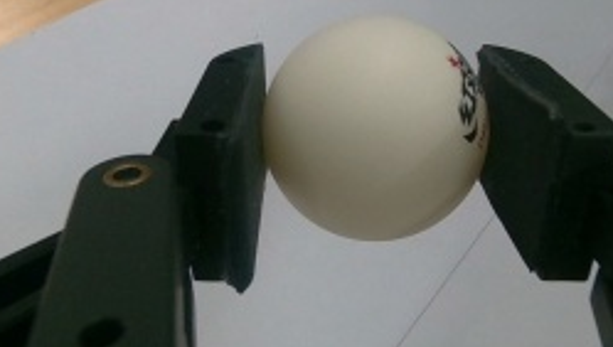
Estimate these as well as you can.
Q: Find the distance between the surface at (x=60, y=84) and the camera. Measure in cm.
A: Roughly 33.1 centimeters.
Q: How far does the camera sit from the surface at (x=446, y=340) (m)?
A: Roughly 0.258 meters.
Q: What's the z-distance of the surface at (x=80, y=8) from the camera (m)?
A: Roughly 0.374 meters.
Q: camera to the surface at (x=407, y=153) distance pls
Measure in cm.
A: Roughly 9.0 centimeters.
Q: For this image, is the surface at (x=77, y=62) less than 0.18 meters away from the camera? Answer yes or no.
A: No.
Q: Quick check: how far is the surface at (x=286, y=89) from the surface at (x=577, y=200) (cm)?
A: Roughly 5.3 centimeters.
